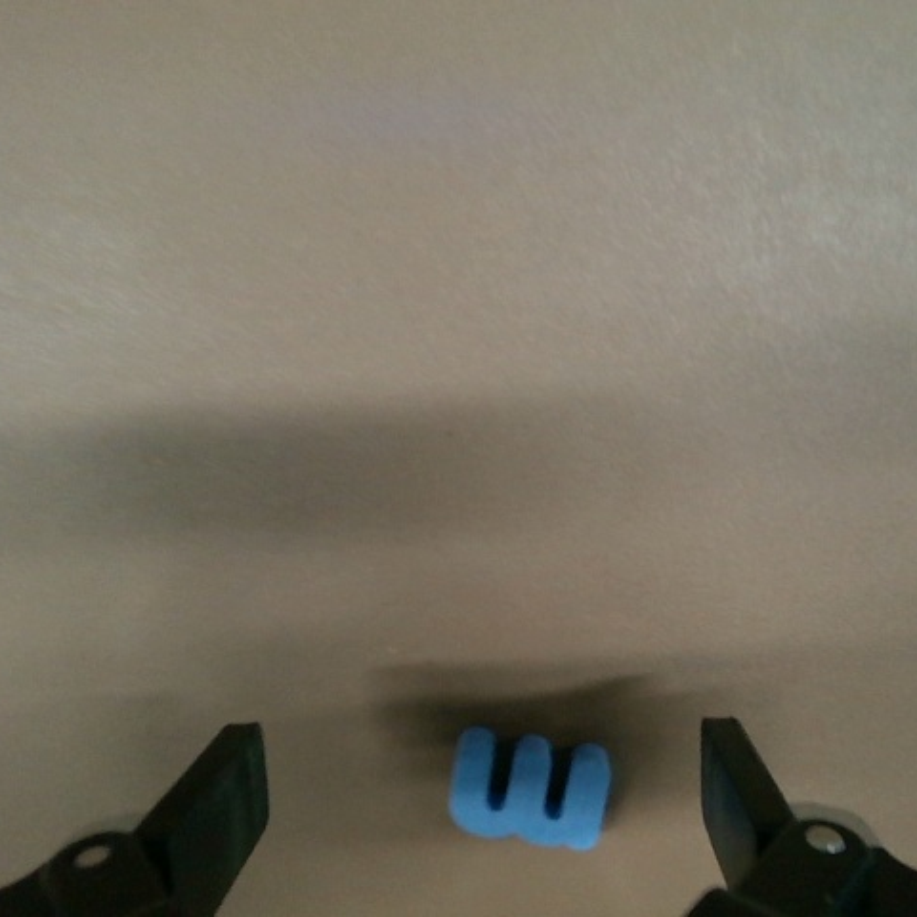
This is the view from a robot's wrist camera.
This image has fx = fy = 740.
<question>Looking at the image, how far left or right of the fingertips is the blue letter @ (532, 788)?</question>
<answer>Right by 1.1 centimeters.</answer>
